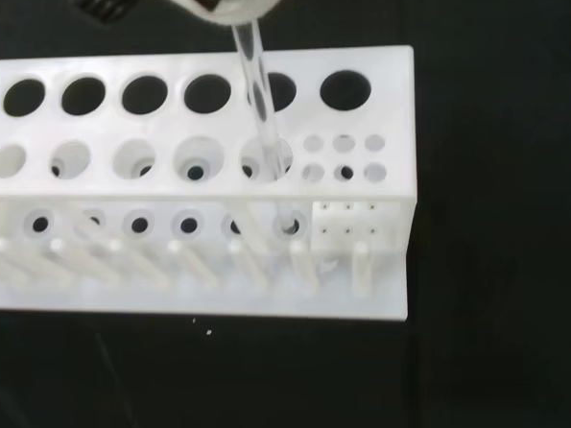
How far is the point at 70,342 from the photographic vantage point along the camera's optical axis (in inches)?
12.35

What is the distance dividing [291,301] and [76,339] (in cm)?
11.7

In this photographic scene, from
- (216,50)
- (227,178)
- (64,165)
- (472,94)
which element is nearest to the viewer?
(227,178)

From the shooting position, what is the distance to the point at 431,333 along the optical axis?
293 mm

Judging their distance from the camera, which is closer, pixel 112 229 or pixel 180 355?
pixel 180 355

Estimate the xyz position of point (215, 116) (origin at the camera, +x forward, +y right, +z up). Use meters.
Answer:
(0.250, -0.030, 0.042)

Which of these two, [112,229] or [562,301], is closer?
[562,301]

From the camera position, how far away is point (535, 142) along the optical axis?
1.067 feet

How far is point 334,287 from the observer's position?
0.989 ft

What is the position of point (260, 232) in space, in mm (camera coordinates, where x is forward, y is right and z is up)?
(276, -12, -9)

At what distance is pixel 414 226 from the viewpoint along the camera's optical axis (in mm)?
314

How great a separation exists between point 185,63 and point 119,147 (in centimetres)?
4.8

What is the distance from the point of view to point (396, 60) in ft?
0.818

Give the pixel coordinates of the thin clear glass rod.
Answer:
[261, 100]

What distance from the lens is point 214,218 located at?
325mm

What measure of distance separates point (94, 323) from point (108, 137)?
114 mm

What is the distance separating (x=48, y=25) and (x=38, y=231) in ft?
0.501

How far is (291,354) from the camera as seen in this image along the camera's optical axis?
29.7cm
